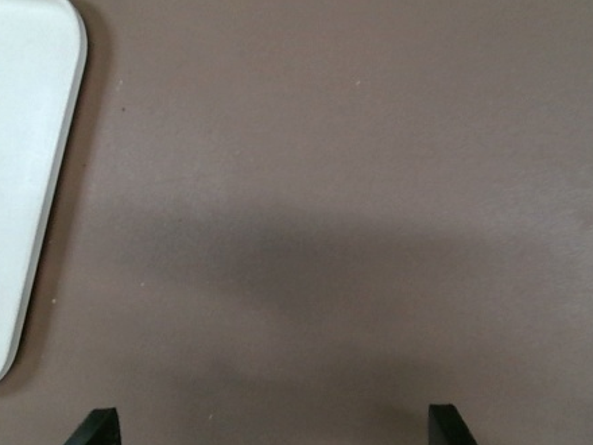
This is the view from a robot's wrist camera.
viewer distance to the spot at pixel (22, 236):
11.1 inches
the spot at pixel (456, 289) or the spot at pixel (252, 45) in front:
the spot at pixel (456, 289)
the spot at pixel (219, 146) depth value:
9.8 inches
distance camera to the spot at pixel (219, 399):
9.5 inches
the spot at pixel (585, 127) range from camera:
7.8 inches
camera range to the spot at pixel (396, 0):
8.8 inches
Euclidean distance the spot at pixel (456, 289) to the spot at pixel (252, 45):
5.7 inches
